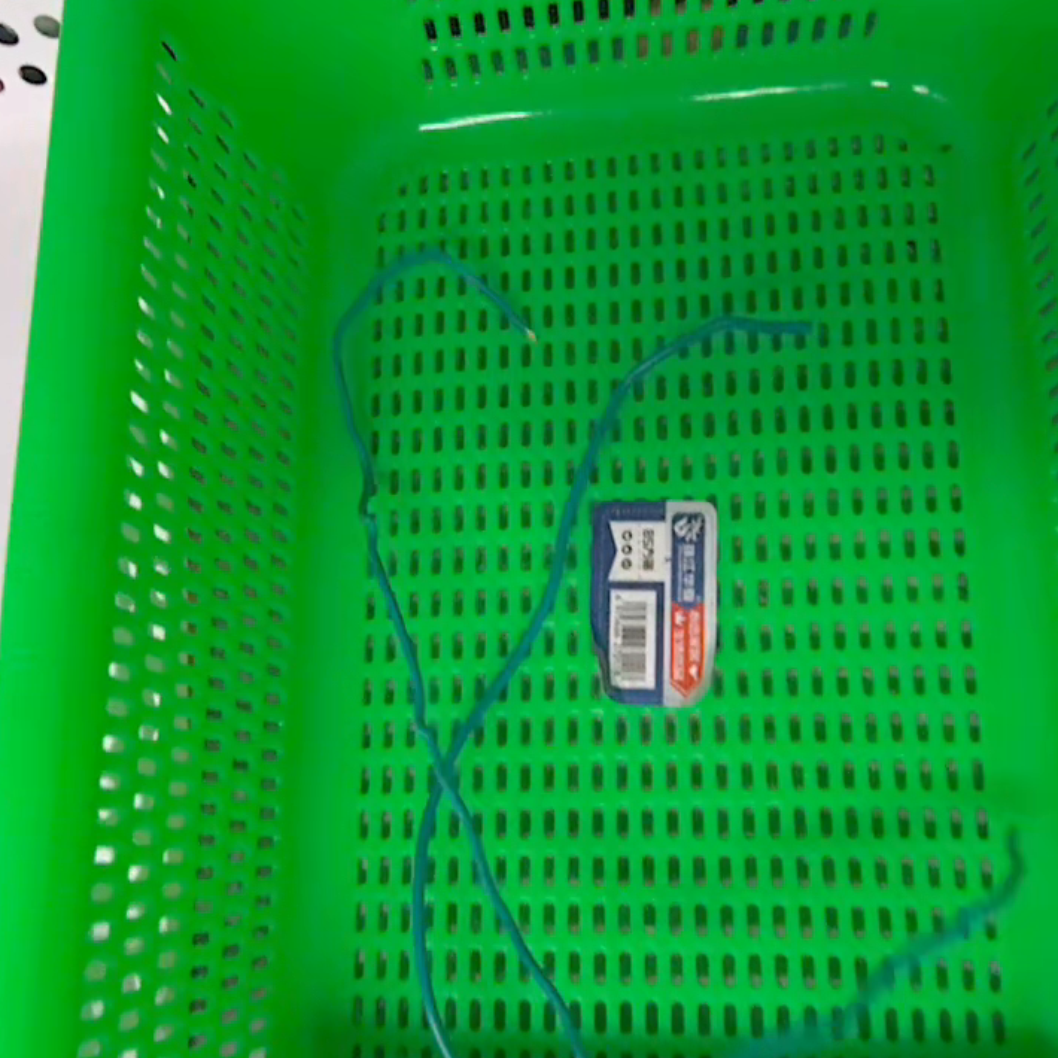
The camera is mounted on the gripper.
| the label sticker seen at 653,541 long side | 2 in |
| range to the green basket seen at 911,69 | 11 in |
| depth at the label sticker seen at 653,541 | 11 in |
